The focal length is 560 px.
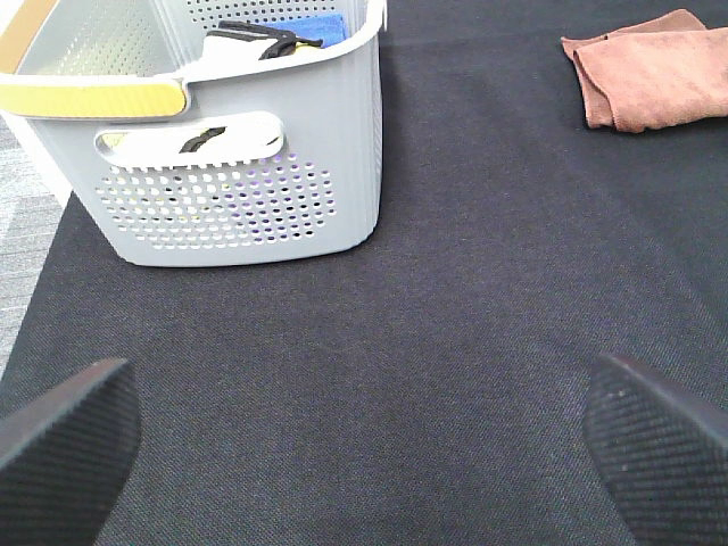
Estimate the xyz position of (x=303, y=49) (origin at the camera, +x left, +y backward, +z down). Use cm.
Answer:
(5.8, -55.9, -19.7)

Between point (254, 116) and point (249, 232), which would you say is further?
point (249, 232)

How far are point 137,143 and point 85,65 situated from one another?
0.455 feet

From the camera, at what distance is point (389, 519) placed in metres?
0.32

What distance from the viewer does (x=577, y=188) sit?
468 millimetres

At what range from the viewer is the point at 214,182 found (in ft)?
1.20

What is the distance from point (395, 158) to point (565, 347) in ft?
0.74

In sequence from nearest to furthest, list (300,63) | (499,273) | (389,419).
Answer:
(300,63) → (389,419) → (499,273)

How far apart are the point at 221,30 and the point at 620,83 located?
39.5 centimetres

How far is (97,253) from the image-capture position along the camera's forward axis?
0.47m

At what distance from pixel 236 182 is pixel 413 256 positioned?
149 millimetres

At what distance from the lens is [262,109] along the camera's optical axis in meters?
0.32

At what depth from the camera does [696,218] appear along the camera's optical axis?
437mm

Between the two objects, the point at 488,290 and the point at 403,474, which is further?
the point at 488,290

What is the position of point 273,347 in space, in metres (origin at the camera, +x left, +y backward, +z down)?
(0.062, -0.394, 0.070)

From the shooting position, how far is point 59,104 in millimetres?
309

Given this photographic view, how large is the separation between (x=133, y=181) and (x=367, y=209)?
0.531 ft

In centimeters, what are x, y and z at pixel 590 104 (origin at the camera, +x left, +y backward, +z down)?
(-20.7, -51.2, -13.1)

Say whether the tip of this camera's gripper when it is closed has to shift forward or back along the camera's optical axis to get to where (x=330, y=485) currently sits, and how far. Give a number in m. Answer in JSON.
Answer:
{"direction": "forward", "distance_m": 0.211}

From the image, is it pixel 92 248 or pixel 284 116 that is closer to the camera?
pixel 284 116

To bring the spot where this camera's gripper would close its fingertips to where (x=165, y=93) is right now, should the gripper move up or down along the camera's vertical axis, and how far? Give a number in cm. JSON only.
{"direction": "up", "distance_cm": 11.4}

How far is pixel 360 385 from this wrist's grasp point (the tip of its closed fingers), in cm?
25.7

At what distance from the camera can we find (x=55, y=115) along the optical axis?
315 millimetres

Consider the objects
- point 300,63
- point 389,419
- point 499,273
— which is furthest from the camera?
point 499,273

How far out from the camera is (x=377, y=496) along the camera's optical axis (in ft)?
1.07

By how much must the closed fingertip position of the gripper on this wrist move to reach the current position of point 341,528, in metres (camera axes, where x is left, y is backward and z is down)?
(0.011, -0.196, 0.125)
